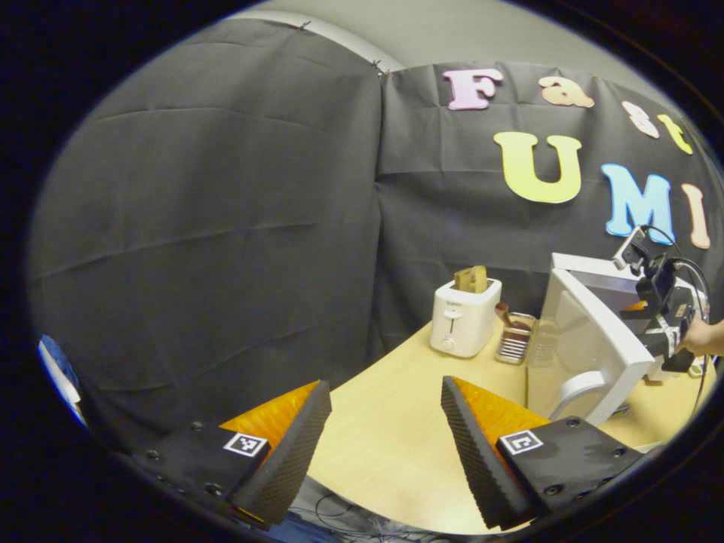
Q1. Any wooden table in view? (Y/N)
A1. Y

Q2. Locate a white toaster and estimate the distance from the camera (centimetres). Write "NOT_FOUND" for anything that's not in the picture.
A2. (464, 317), 49 centimetres

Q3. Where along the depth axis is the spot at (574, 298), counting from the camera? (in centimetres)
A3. Approximately 23 centimetres

